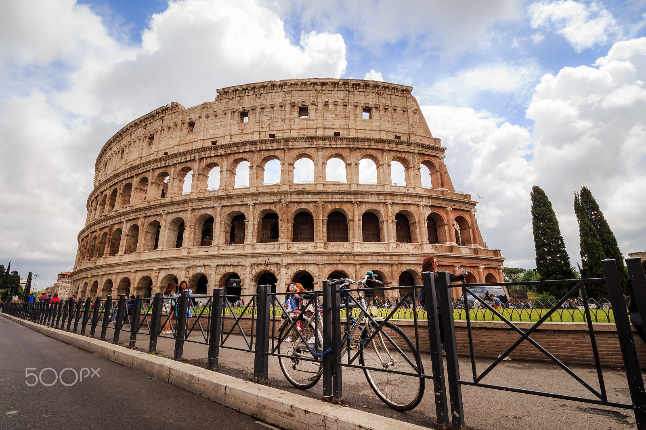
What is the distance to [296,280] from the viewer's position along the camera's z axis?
22578mm

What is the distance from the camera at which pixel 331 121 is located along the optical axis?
2398 centimetres

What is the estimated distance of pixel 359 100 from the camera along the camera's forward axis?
973 inches

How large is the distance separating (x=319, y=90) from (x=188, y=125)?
1196 cm

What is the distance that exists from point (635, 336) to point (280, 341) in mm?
7004

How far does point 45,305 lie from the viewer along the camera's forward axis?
14.9 m

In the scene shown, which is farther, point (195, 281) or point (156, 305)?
point (195, 281)

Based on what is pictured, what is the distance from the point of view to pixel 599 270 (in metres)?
23.2

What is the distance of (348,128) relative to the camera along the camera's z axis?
934 inches

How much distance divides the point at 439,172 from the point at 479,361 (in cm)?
1946

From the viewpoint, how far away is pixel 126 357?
6004 mm

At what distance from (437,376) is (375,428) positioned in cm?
74

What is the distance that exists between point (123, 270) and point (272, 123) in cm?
1673

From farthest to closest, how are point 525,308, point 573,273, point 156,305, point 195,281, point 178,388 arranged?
point 573,273 > point 195,281 > point 525,308 > point 156,305 > point 178,388

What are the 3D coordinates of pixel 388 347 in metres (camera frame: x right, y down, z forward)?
(0.79, 1.61, 3.66)

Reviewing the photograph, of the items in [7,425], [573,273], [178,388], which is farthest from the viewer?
[573,273]

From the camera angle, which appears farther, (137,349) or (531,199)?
(531,199)

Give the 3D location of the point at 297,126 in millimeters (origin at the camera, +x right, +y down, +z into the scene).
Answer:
(-2041, -7086, 24000)

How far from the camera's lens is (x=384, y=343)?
3.71m

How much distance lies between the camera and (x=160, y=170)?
2605cm

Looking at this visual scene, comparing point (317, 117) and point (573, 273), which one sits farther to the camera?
point (573, 273)

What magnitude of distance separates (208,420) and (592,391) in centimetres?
355

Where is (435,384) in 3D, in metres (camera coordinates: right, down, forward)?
(1.04, 1.57, 2.80)
